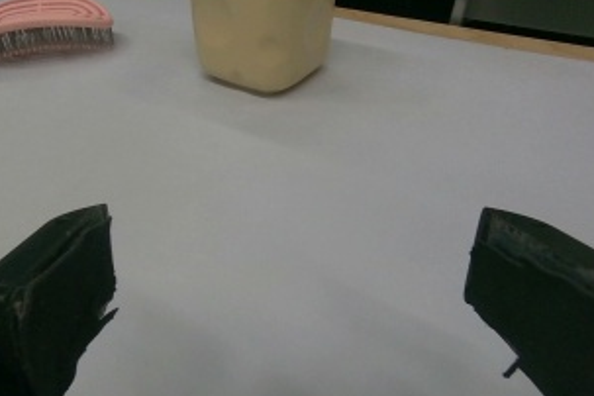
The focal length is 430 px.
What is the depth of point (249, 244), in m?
0.197
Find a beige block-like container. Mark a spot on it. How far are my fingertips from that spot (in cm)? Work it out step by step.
Where the fingertips would meet: pixel (280, 230), depth ≈ 11.2 cm
Beige block-like container: pixel (263, 10), depth ≈ 26.2 cm
Forward = object depth − fingertip depth = 26.2 − 11.2 = 15.0 cm
Right of the fingertips ≈ 0.2 cm
Down from the fingertips ≈ -12.6 cm
Straight-line distance = √(forward² + right² + down²) = √(15.0² + 0.2² + (-12.6)²) = 19.6 cm
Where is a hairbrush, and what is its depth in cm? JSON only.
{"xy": [40, 24], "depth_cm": 35.6}
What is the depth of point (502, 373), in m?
0.146
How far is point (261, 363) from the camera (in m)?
0.153
